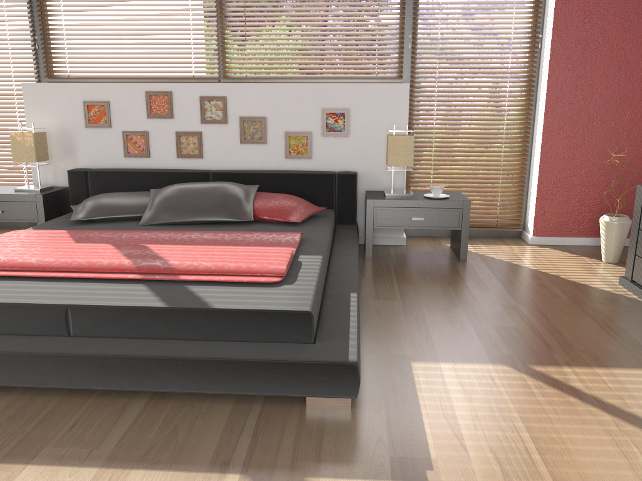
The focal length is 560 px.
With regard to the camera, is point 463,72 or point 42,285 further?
point 463,72

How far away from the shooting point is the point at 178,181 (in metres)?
4.09

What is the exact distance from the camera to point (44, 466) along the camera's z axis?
5.38 ft

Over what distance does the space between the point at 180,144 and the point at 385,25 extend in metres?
1.81

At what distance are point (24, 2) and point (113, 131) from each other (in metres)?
1.29

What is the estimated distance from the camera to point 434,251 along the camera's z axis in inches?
161

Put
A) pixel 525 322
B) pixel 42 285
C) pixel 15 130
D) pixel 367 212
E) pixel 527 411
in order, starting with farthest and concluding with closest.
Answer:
1. pixel 15 130
2. pixel 367 212
3. pixel 525 322
4. pixel 42 285
5. pixel 527 411

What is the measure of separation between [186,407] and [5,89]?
372cm

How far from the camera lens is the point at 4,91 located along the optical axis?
179 inches

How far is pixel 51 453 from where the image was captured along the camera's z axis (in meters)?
1.70

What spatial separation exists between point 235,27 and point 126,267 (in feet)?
8.38

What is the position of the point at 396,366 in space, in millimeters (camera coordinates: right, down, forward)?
(310, 516, 2281)

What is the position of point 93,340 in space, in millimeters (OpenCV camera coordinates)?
(-846, 371, 2063)

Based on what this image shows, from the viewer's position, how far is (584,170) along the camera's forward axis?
4170 millimetres

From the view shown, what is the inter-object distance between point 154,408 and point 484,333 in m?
1.51

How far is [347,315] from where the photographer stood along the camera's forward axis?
231cm

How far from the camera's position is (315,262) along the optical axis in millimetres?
2654

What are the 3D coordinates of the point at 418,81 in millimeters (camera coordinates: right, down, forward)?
(748, -1220, 4266)

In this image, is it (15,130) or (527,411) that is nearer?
(527,411)

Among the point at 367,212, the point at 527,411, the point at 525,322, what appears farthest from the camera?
the point at 367,212

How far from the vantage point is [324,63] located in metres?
4.27

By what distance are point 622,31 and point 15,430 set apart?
14.2 ft

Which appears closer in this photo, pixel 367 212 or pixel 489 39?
pixel 367 212
